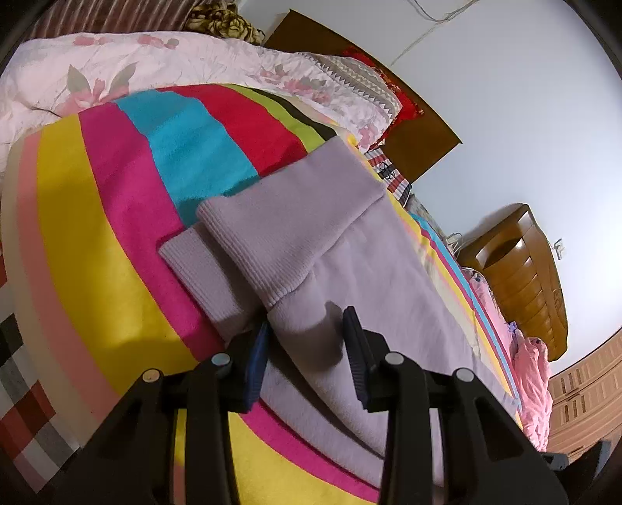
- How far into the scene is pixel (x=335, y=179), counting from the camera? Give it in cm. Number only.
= 17.5
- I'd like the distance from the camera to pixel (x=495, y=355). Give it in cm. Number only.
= 40.8
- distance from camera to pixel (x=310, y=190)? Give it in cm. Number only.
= 16.2
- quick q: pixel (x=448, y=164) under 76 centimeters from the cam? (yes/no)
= no
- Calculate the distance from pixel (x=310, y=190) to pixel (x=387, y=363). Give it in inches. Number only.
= 4.8
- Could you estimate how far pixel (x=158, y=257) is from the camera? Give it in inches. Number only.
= 4.4
